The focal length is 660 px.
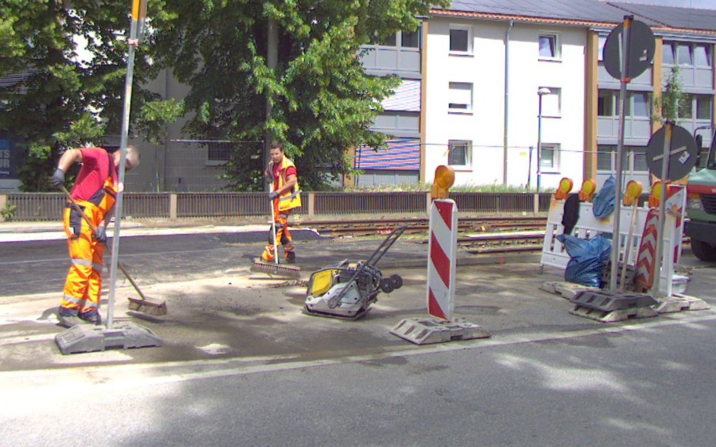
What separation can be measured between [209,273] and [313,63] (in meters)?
11.8

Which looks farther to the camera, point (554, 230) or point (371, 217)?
point (371, 217)

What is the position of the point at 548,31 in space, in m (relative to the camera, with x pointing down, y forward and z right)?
(-9.17, 33.75, 9.26)

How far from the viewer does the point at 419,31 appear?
30.2 meters

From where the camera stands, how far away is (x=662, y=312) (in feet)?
24.2

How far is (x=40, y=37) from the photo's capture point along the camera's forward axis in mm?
14625

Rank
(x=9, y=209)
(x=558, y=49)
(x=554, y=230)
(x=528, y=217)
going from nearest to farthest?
1. (x=554, y=230)
2. (x=9, y=209)
3. (x=528, y=217)
4. (x=558, y=49)

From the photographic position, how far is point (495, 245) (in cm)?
1252

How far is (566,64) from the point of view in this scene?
110ft

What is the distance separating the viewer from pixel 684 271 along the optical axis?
1015 cm

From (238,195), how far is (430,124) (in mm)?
16340

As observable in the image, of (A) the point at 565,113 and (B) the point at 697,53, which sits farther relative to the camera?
(B) the point at 697,53

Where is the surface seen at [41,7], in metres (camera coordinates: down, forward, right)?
(-5.17, 15.17, -7.89)

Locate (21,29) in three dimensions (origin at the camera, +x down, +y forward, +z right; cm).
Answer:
(-439, 1431, -793)

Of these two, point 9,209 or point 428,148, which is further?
point 428,148

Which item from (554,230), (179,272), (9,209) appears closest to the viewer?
(179,272)

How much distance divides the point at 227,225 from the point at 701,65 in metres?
31.2

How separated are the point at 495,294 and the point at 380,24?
48.7ft

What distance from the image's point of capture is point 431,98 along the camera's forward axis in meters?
31.2

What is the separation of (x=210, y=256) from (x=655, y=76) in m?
31.7

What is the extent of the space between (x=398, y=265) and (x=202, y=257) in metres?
2.76

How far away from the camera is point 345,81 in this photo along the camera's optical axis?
20.8 meters

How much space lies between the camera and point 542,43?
3661 cm
